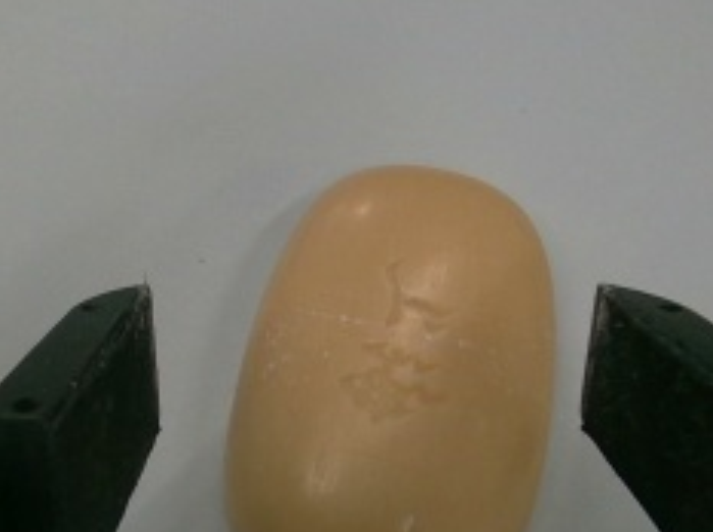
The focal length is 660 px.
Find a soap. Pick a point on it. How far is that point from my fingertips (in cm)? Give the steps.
Where the fingertips would meet: pixel (360, 328), depth ≈ 11.2 cm
Soap: pixel (393, 405), depth ≈ 11.4 cm
Ahead = object depth - fingertip depth = 11.4 - 11.2 = 0.2 cm
Right of the fingertips ≈ 0.6 cm
Down from the fingertips ≈ 1.3 cm
Straight-line distance = √(ahead² + right² + down²) = √(0.2² + 0.6² + 1.3²) = 1.4 cm
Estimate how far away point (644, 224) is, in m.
0.15
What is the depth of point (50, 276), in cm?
15.8
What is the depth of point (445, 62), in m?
0.18
